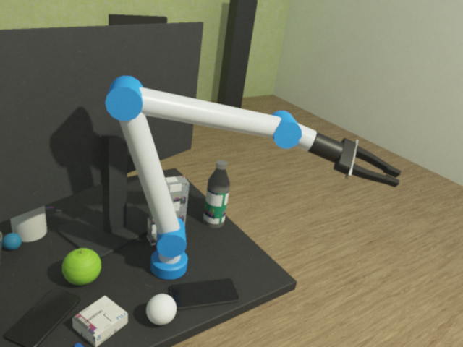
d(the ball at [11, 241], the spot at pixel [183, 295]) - 420 mm
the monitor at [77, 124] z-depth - 866 mm
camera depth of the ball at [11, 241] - 938 mm
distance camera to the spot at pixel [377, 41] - 3515 mm
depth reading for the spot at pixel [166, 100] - 776 mm
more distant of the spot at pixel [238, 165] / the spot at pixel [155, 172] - The spot at pixel [238, 165]
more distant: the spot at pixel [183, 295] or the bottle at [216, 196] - The bottle at [216, 196]
